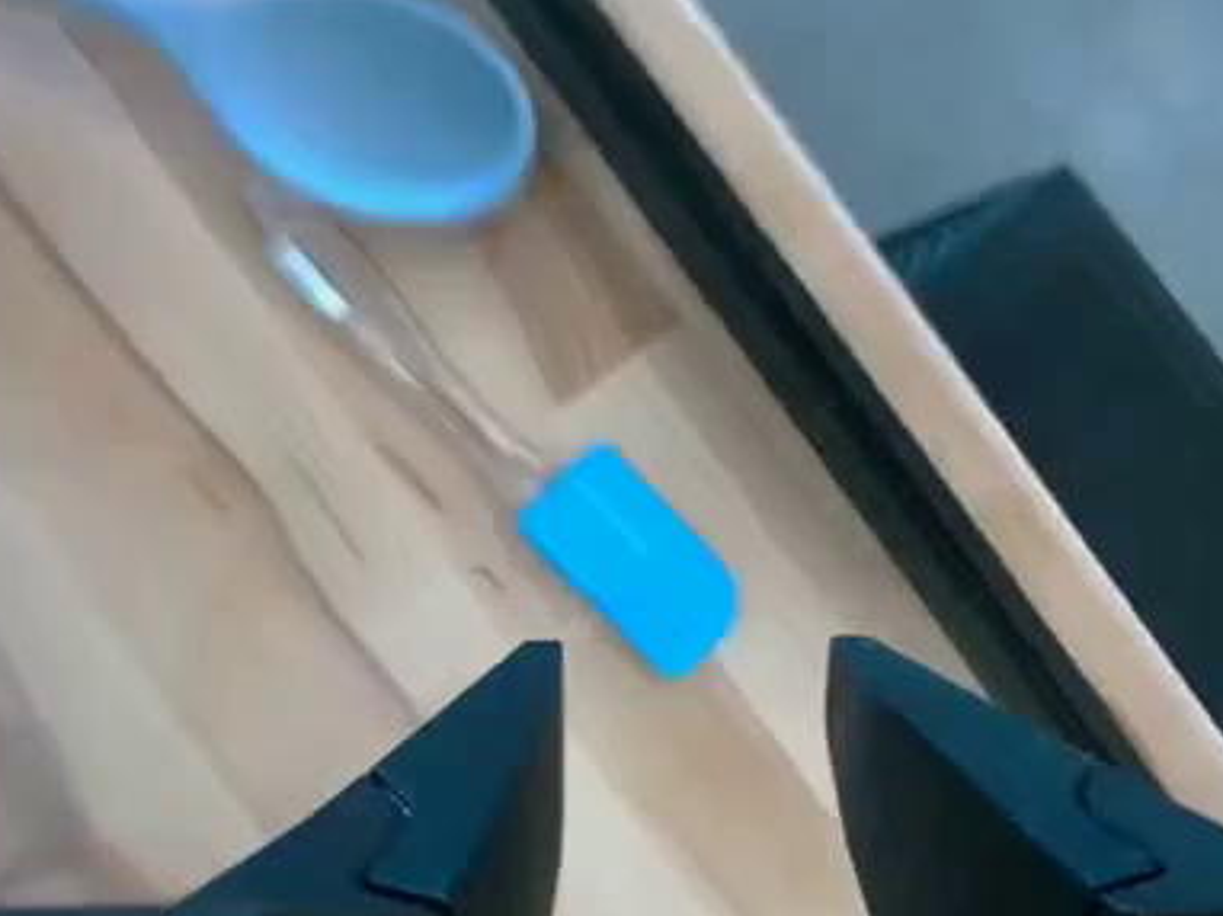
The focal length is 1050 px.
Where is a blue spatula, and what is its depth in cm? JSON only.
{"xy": [635, 562], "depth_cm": 27.2}
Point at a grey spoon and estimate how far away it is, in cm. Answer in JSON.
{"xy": [318, 81], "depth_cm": 25.9}
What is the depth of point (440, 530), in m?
0.280
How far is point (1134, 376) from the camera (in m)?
0.590
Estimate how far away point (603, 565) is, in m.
0.272
